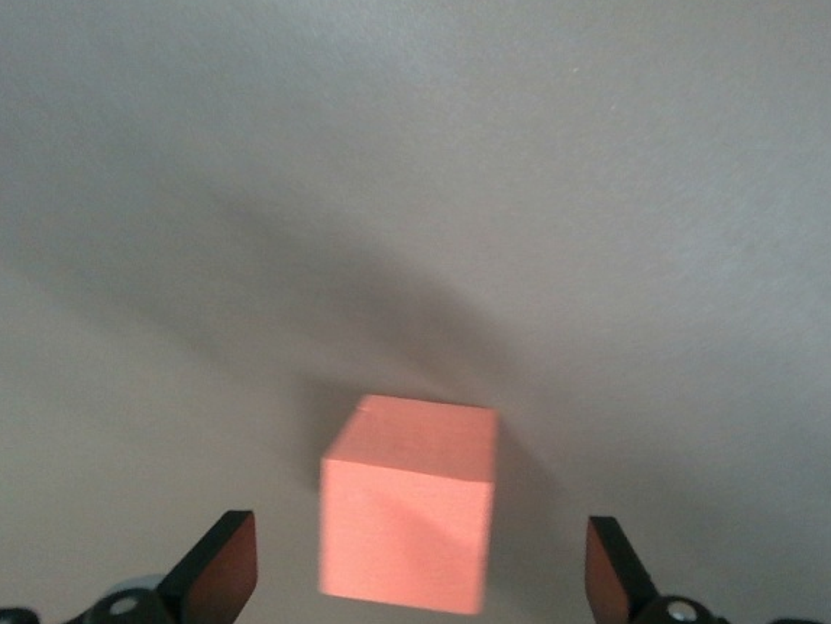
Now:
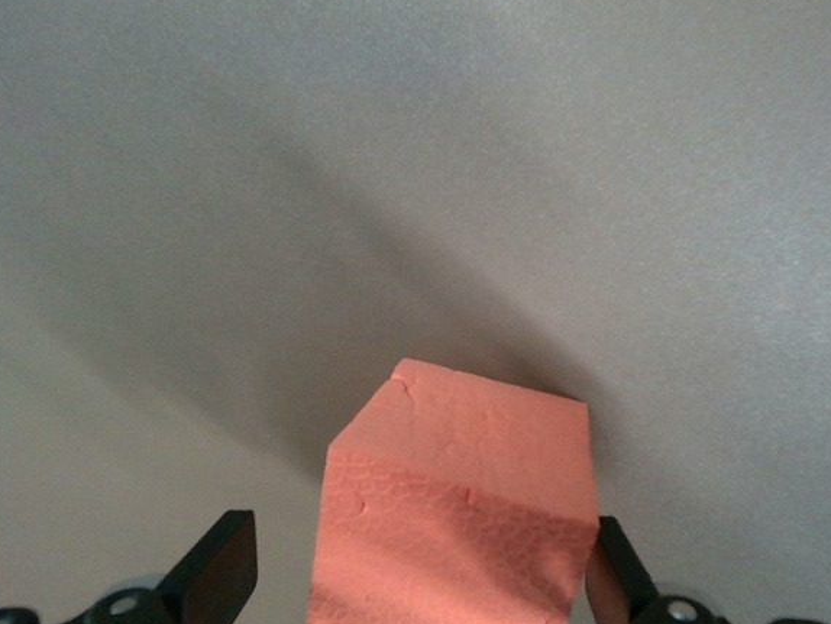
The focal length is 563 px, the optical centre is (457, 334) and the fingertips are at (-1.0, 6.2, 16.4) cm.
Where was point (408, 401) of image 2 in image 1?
[371, 424]
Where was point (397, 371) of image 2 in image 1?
[359, 404]
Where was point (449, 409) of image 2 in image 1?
[400, 425]
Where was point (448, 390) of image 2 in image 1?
[397, 412]
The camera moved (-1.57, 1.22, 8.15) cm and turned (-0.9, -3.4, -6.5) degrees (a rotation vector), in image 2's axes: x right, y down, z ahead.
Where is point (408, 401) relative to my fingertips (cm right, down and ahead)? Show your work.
In image 1: (371, 424)
Lens distortion: small, but the parallax is too slight for a reliable depth
Estimated depth ~ 14.5 cm
Right of the camera = (x - centre x) * depth / focal length = (408 - 457) * 14.5 / 563 = -1.3 cm
Down from the camera = (y - centre y) * depth / focal length = (401 - 334) * 14.5 / 563 = 1.7 cm
From the fingertips = (right, down, depth) - fingertips = (-1.3, 1.7, 14.5) - (-1.0, 6.2, 16.4) = (-0.3, -4.5, -1.9) cm
Between the fingers? no
